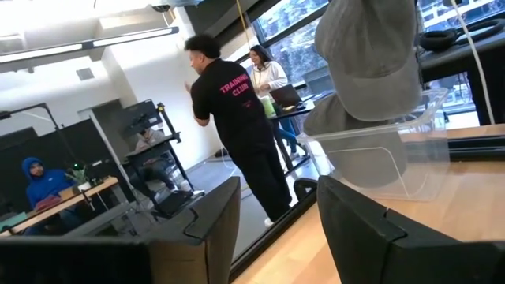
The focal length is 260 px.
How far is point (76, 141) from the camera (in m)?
3.013
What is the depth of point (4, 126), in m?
2.901
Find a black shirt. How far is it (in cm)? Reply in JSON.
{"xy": [223, 95], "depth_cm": 156.9}
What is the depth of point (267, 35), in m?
4.052
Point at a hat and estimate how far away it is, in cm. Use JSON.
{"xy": [365, 31], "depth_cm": 38.7}
